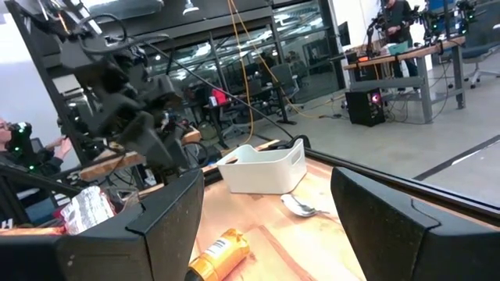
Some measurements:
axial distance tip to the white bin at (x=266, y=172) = 39.2cm
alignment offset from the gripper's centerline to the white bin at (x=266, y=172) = 2.8cm to the right and 20.5cm down
